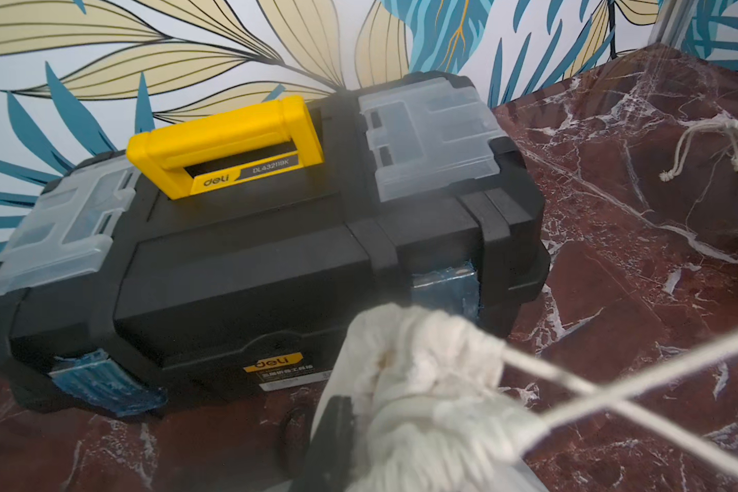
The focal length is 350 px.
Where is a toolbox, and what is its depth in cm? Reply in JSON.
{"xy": [187, 271], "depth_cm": 22.3}
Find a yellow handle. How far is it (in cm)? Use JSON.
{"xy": [163, 151], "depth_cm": 23.0}
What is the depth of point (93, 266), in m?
0.23
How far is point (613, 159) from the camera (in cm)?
46.1
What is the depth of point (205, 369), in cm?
26.6
